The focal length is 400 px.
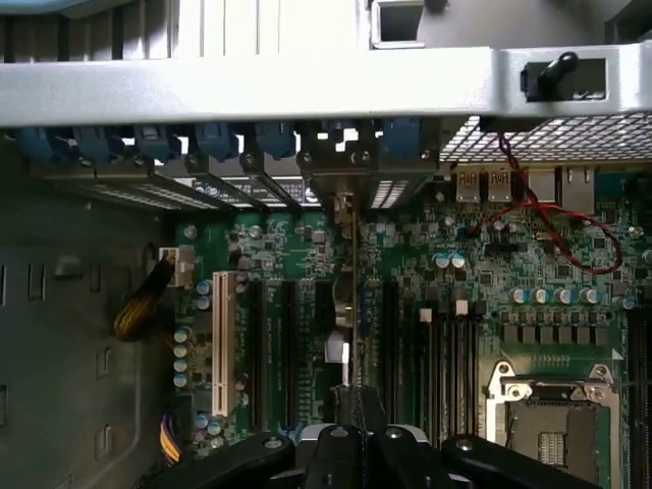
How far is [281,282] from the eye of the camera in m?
0.245

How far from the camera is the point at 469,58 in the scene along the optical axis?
96 millimetres

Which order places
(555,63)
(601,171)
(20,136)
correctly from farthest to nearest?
(601,171)
(20,136)
(555,63)

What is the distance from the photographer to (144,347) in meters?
0.233

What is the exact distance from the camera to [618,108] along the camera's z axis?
94mm

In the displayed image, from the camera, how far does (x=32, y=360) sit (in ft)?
0.500

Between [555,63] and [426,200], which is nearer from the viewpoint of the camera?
[555,63]

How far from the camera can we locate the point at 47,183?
0.158 metres

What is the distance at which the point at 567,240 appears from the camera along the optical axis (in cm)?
23.9

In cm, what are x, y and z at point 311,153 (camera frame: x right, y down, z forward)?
(-0.5, -3.4, 14.2)

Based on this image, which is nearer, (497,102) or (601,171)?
(497,102)

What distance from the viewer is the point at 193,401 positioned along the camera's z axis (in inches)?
9.88

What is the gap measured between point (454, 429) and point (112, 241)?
22.0 cm

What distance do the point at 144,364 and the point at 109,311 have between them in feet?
0.157

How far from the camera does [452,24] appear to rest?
0.263 meters

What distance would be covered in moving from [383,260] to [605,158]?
12.8cm

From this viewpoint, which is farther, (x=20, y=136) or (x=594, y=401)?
(x=594, y=401)

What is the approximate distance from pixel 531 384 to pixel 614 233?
0.103 metres

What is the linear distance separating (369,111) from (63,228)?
143 millimetres

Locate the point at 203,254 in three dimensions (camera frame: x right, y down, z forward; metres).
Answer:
(-0.078, 0.003, 0.255)

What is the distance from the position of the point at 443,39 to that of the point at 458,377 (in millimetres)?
217

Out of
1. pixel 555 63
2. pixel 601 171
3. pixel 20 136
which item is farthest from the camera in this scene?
pixel 601 171

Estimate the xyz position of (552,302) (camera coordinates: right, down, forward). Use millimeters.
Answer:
(136, 32, 238)
